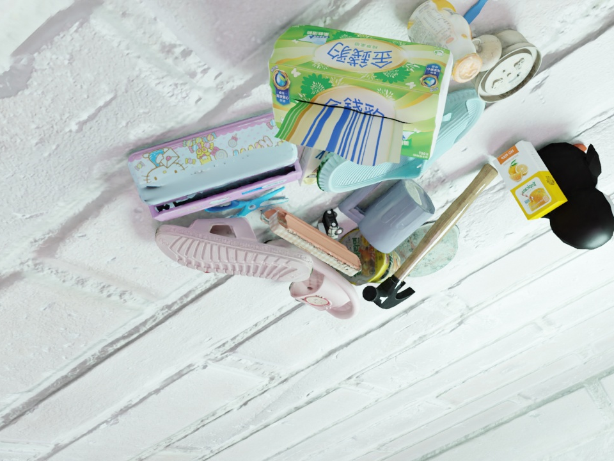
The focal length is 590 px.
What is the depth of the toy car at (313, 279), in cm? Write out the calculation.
Edges: (313, 257), (313, 305)
Physical size: about 9.0 cm
Size in the image = 305 - 257 = 48 px
Depth = focal length * physical size / size in the image = 590 * 9.0 / 48 = 110.6 cm
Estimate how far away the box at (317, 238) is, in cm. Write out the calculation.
Edges: (264, 212), (361, 270)
Physical size: about 17.8 cm
Size in the image = sqrt((361 - 264)^2 + (270 - 212)^2) = 113 px
Depth = focal length * physical size / size in the image = 590 * 17.8 / 113 = 92.9 cm
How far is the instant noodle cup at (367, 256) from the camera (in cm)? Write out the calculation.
Edges: (339, 240), (399, 265)
Physical size: about 11.7 cm
Size in the image = sqrt((399 - 339)^2 + (265 - 240)^2) = 65 px
Depth = focal length * physical size / size in the image = 590 * 11.7 / 65 = 106.2 cm
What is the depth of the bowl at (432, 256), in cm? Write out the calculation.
Edges: (400, 262), (459, 228)
Physical size: about 13.2 cm
Size in the image = sqrt((459 - 400)^2 + (262 - 228)^2) = 68 px
Depth = focal length * physical size / size in the image = 590 * 13.2 / 68 = 114.5 cm
